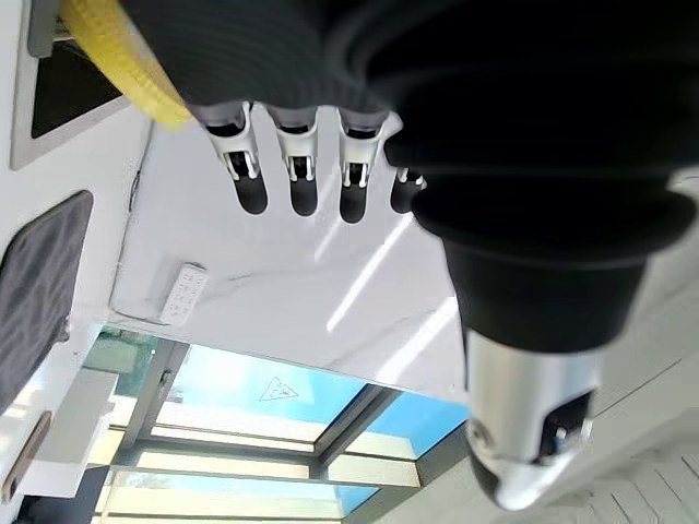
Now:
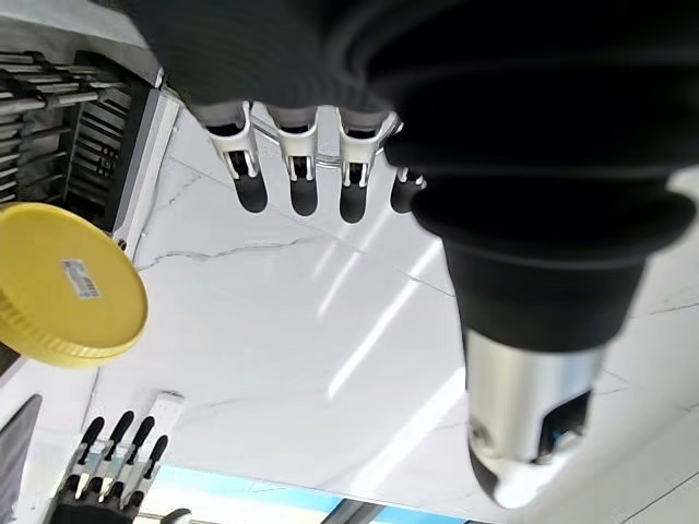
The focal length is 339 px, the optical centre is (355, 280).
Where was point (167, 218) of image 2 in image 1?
hidden
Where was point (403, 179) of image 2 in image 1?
on the gripper
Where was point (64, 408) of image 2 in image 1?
[100, 254]
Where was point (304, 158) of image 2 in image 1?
on the gripper
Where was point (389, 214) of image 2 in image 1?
hidden
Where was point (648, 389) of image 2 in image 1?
hidden
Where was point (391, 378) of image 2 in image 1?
[400, 256]
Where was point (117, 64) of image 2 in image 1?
out of view
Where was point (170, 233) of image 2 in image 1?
hidden
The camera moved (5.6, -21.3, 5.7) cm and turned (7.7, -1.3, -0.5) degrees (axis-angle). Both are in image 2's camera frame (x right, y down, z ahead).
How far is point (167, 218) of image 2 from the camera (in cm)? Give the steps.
In image 1: hidden, so can't triangulate
Depth by eye ≈ 66.8 cm
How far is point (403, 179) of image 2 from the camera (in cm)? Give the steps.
In image 1: it moves with the camera, so can't triangulate
Depth by eye ≈ 14.8 cm
